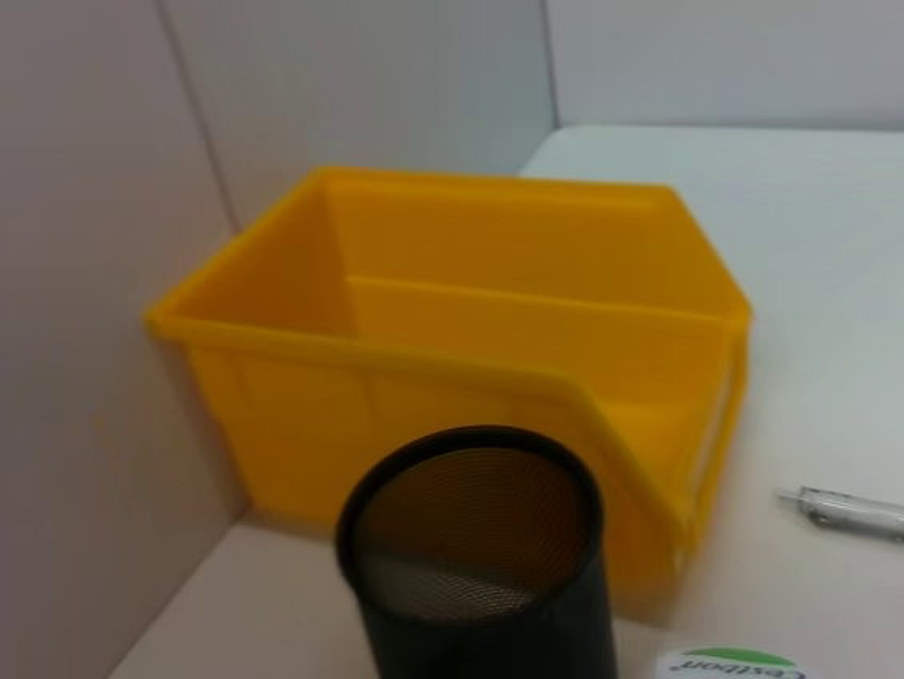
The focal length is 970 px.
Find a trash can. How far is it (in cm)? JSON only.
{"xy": [479, 327], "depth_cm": 49.4}
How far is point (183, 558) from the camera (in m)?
0.429
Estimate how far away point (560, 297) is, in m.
0.469
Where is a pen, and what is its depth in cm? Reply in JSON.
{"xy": [871, 513], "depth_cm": 40.3}
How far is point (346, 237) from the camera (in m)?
0.496
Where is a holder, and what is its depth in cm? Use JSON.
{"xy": [479, 551], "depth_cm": 34.6}
